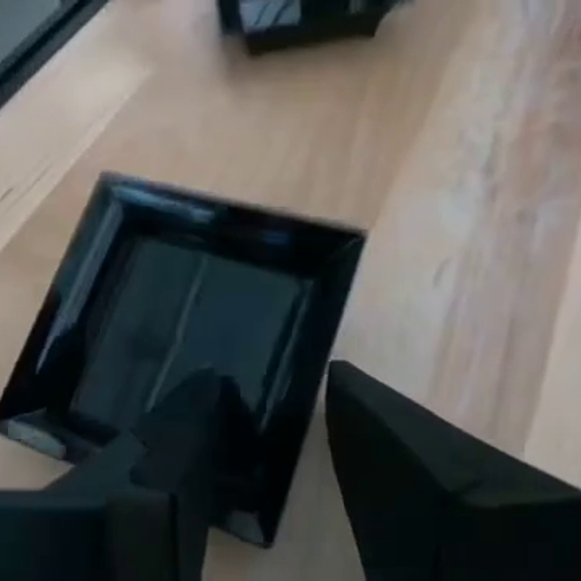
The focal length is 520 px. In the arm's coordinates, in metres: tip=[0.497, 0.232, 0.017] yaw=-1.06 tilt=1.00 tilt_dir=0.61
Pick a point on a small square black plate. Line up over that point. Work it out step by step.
Small square black plate: pixel (181, 349)
Where the gripper would land: (267, 381)
Error right in the picture ≈ -0.018 m
Error up in the picture ≈ 0.005 m
Picture right, in the arm's axes = (cos(yaw), sin(yaw)) = (cos(-1.06), sin(-1.06)) = (0.489, -0.872)
Picture up, in the arm's axes = (-sin(yaw), cos(yaw)) = (0.872, 0.489)
Move = error right × picture right + error up × picture up = -0.018 × (0.489, -0.872) + 0.005 × (0.872, 0.489) = (-0.004, 0.018) m
Target = tip + move = (0.497, 0.232) + (-0.004, 0.018) = (0.493, 0.250) m
Length of the move = √((-0.004)² + 0.018²) = 0.018 m
Lined up already (within 0.02 m)? 0.018 < 0.02, so yes
